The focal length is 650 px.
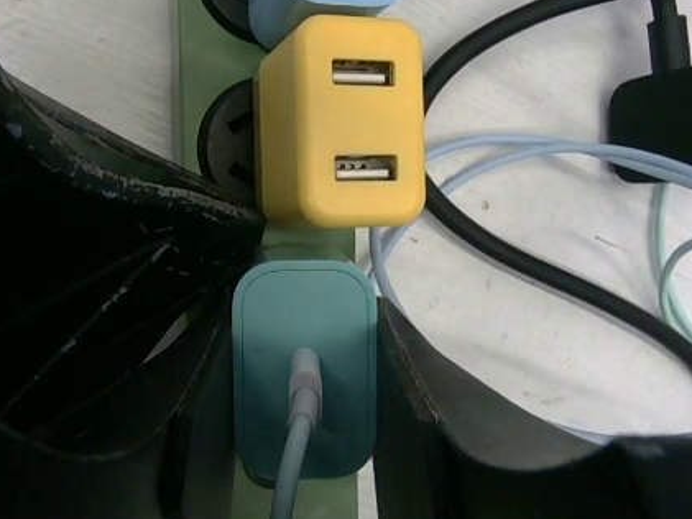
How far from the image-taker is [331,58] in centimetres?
12.0

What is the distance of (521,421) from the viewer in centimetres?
8.0

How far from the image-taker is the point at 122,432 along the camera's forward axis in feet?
0.240

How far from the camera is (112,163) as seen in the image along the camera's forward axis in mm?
98

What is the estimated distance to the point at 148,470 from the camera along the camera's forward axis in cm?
6.7

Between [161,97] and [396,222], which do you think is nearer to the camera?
[396,222]

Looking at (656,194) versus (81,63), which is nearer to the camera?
(81,63)

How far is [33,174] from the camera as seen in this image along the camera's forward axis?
7.9 cm

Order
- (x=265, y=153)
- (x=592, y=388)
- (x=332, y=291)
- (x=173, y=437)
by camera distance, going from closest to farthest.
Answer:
(x=173, y=437) < (x=332, y=291) < (x=265, y=153) < (x=592, y=388)

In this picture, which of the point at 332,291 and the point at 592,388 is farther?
the point at 592,388

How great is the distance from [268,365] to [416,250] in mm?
96

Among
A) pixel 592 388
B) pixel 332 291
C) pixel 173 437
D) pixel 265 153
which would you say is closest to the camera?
pixel 173 437

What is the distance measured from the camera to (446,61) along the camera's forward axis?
0.195 metres

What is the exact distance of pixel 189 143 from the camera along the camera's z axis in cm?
16.0

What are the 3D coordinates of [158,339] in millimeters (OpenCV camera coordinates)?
(-40, 17, 137)

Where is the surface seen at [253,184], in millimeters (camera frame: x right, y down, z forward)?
(-23, -19, 162)

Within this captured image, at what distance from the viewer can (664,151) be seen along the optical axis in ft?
0.687

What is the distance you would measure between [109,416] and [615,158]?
7.40 inches

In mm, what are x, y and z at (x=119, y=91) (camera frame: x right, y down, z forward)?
(-64, -48, 178)

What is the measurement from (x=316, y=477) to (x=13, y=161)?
3.09 inches

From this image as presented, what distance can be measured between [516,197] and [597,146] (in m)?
0.032

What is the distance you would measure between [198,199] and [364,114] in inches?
1.41

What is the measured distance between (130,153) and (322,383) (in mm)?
55
